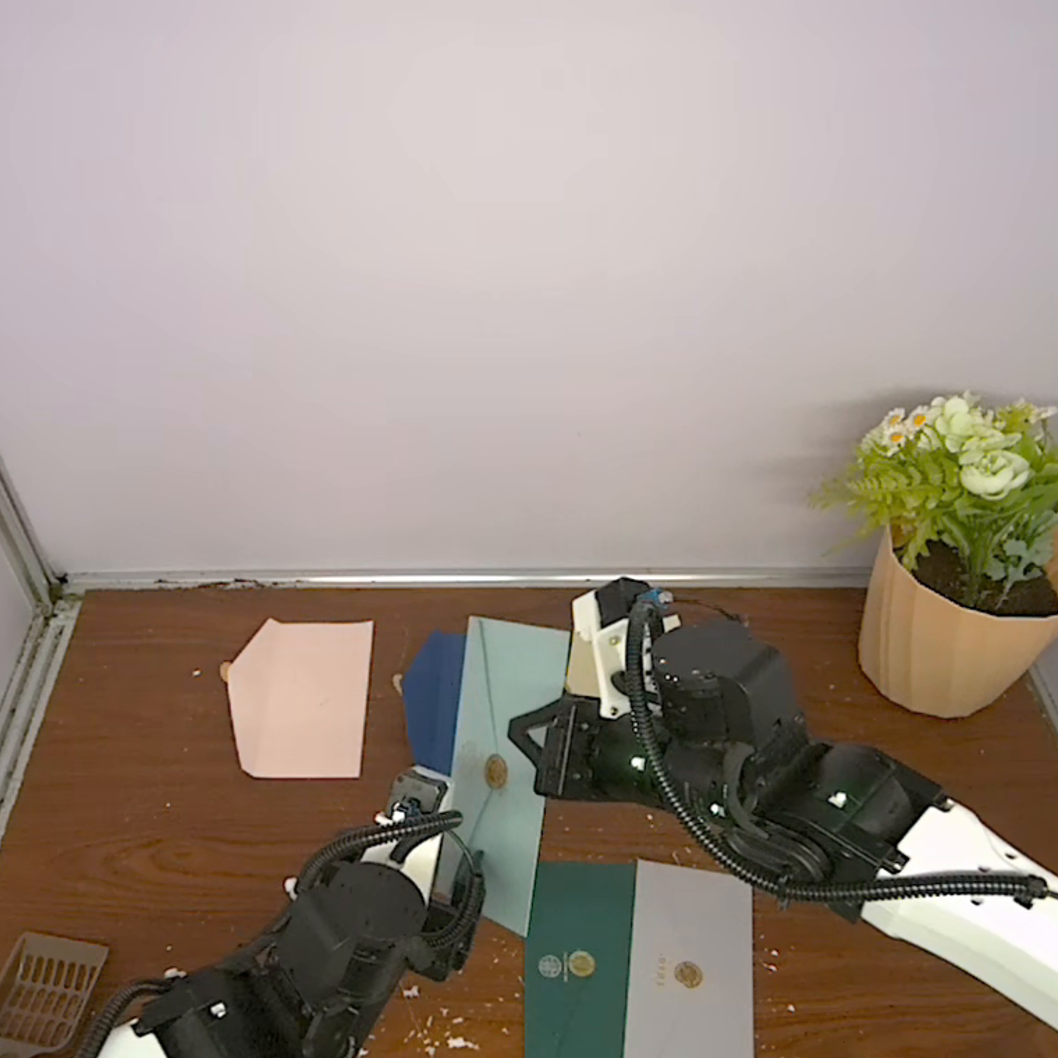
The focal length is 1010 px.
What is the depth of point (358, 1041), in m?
0.588
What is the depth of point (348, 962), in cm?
54.7
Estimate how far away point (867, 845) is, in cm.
50.2
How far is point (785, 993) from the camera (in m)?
0.916
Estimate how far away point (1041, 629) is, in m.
0.976
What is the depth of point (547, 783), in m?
0.637
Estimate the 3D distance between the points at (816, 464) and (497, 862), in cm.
63.9
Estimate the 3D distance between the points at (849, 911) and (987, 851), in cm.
7.3
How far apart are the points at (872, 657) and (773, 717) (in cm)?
63.3
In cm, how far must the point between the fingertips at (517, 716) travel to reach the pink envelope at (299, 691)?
45.7
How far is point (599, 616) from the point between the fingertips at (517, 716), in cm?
10.5
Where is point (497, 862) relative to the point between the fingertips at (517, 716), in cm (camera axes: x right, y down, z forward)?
-1.3, 11.1, 2.8
